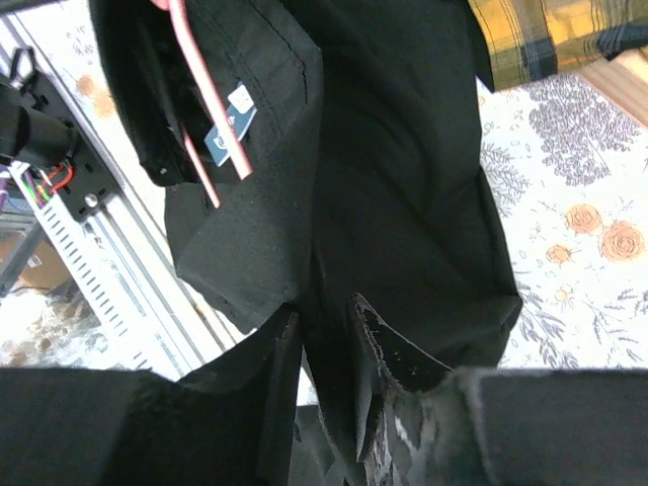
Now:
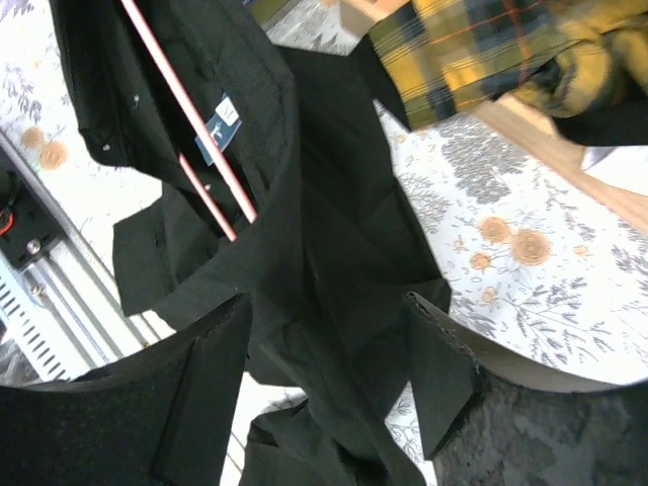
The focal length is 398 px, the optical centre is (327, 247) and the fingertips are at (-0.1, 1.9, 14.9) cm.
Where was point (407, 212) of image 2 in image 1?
[487, 205]
